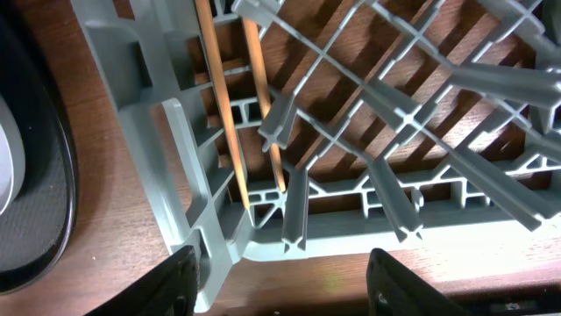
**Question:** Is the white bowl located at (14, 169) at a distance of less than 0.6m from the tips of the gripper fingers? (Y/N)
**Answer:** Y.

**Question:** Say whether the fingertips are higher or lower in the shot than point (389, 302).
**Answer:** Higher.

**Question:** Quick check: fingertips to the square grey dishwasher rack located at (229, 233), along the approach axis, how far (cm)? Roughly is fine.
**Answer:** 8cm.

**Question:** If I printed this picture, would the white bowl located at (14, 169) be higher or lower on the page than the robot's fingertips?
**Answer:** Higher.

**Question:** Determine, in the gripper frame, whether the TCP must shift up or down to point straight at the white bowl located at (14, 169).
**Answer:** Down.

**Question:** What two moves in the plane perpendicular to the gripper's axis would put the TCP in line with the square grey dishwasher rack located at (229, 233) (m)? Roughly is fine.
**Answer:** 0.03m left; 0.05m down.

